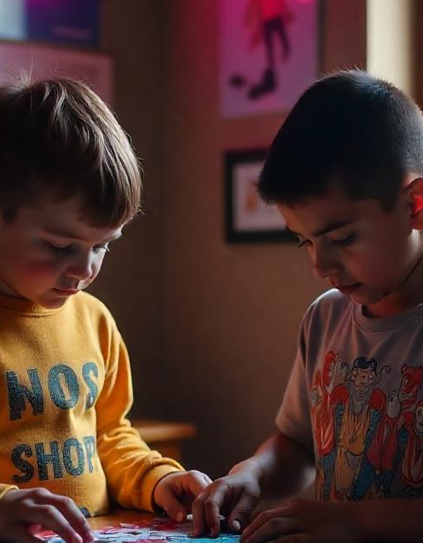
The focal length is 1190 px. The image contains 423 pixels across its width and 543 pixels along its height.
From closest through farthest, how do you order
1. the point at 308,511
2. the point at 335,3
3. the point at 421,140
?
1. the point at 308,511
2. the point at 421,140
3. the point at 335,3

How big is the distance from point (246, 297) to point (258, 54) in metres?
0.72

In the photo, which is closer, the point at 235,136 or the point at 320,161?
the point at 320,161

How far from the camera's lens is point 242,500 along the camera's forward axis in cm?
163

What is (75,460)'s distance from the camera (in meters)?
1.71

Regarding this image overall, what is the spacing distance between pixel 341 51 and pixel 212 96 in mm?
539

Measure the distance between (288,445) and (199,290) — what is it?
1877 mm

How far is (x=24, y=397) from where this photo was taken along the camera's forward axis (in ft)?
5.48

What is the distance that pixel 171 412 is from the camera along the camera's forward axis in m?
3.84

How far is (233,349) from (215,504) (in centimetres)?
210

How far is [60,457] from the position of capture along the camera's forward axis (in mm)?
1692

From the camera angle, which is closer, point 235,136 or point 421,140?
point 421,140

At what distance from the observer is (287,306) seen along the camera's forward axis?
11.3ft

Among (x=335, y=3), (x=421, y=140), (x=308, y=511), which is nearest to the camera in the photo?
(x=308, y=511)

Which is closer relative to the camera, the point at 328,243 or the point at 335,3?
the point at 328,243

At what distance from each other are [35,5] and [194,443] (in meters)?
1.42

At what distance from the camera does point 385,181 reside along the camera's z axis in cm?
164

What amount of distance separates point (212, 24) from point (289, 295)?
0.91 meters

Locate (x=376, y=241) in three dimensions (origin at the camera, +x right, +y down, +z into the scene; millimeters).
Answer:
(225, -40, 1620)

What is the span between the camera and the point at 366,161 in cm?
163

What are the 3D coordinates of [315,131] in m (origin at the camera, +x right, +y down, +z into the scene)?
(0.14, -0.19, 1.65)

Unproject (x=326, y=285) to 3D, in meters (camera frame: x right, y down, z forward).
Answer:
(0.32, 0.04, 3.35)

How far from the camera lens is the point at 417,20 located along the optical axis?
11.1 ft
